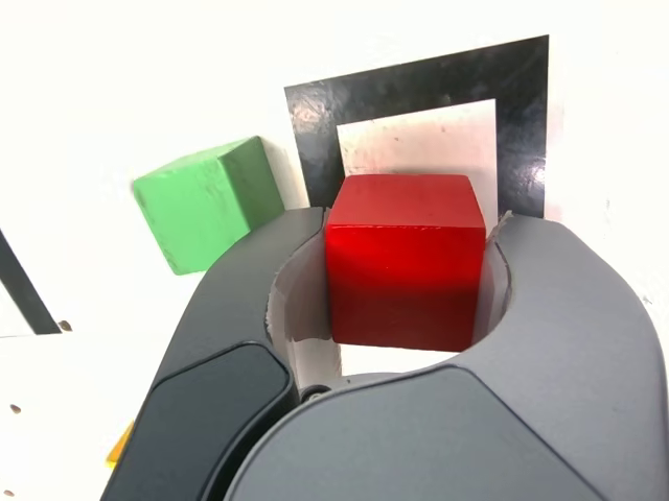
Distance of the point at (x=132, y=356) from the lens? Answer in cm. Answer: ~24.5cm
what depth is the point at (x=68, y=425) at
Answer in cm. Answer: ~28.7cm
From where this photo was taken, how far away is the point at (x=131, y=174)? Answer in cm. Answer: ~19.0cm
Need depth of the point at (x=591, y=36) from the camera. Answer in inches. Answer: ~5.5in
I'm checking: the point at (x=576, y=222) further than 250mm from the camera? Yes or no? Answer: no
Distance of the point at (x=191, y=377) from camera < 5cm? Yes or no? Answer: no
